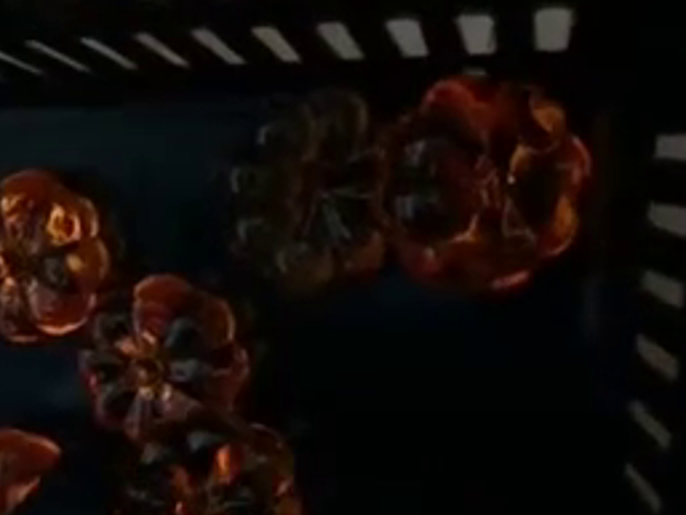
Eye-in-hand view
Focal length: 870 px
Q1. Is point <177, 513> less than 0.23 meters from the camera? (Y/N)
A1. Y

Q2. distance between point <289, 198> and point <561, 182>, in metres? Roughly is fine. Tell me briefly.
A2. approx 0.03 meters

Q3. Checking: how far is point <561, 182> from my camera right now, in metres? Roughly is fine. Tell me briefly.
A3. The depth is 0.11 meters.

Q4. How far is point <511, 273> from me, looking through this camera, in metres? Roughly is fine. Tell me briefly.
A4. 0.11 meters.

Q5. Less than 0.06 meters from the camera: is that where point <289, 198> is? (Y/N)
A5. N

Q6. Estimate the distance between the camera and point <180, 124>. In metres, please. Roughly is fine. Tell me briefly.
A6. Maybe 0.12 meters.

Q7. From the camera, how far is point <420, 201>, in metres? Roughly is fine. Tell me briefly.
A7. 0.11 meters from the camera.

